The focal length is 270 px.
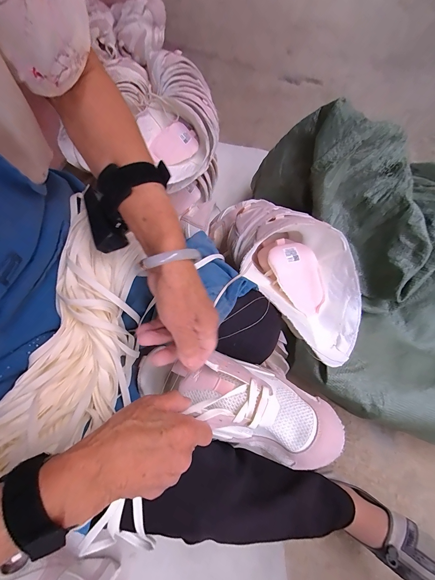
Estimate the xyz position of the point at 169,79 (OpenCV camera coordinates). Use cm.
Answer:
(-12.1, -52.9, 66.8)

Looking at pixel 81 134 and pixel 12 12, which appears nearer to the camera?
pixel 12 12

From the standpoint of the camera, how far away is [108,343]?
0.307 meters

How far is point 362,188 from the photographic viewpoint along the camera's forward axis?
55.8 centimetres

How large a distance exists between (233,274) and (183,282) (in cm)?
13.0

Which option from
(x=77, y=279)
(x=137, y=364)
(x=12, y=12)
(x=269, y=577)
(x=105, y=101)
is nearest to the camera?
(x=12, y=12)

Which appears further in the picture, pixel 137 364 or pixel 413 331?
pixel 413 331

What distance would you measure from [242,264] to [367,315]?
1.399ft

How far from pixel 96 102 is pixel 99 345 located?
0.809ft

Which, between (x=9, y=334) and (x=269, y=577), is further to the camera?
(x=269, y=577)

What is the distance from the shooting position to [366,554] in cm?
53.6

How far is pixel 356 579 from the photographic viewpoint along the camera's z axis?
52.2 cm

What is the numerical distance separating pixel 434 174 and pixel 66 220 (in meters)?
0.780

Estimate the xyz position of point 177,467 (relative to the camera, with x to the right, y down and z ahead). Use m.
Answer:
(-0.035, 0.154, 0.231)

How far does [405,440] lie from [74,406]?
29.33 inches

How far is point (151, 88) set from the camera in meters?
0.718

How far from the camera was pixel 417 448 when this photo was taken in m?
0.636

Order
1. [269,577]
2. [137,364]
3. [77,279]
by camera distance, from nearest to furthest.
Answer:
[77,279], [137,364], [269,577]

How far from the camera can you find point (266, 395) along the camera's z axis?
0.983 ft

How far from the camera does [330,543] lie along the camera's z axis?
543 millimetres

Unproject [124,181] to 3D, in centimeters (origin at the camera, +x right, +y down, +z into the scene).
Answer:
(-9.0, -10.5, 25.6)

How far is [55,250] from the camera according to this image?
310 mm

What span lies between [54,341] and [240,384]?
21.1cm
